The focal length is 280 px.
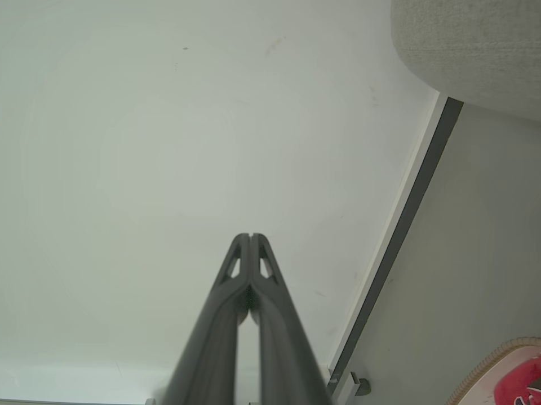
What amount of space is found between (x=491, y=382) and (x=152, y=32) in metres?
0.781

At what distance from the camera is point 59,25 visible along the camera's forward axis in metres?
0.474

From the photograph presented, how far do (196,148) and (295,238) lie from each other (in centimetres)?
33.9

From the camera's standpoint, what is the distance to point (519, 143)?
0.501m

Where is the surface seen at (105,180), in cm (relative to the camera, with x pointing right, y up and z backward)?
(-37.8, 5.0, -61.0)

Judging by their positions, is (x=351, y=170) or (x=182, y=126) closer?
(x=182, y=126)

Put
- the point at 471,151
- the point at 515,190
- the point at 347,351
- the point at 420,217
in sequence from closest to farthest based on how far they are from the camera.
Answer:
the point at 515,190
the point at 471,151
the point at 420,217
the point at 347,351

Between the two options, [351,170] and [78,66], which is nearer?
[78,66]

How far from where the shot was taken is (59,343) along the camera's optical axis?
2.730ft

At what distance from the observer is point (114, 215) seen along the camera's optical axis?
65.0 cm

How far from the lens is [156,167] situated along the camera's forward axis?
610 millimetres

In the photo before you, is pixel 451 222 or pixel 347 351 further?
pixel 347 351

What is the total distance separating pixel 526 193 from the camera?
1.572 feet

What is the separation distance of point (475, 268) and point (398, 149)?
296 mm

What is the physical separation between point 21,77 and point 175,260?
50.8 centimetres

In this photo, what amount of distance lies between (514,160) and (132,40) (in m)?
0.719

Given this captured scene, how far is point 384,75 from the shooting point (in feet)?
1.904

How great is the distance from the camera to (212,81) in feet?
1.798

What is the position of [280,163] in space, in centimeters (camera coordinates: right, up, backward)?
(2.1, 8.8, -63.9)

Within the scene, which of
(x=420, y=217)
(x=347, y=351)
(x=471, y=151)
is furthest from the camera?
(x=347, y=351)

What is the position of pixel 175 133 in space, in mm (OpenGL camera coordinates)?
(-201, 146, -583)

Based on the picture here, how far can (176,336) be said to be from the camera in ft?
2.858

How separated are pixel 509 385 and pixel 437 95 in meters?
0.532
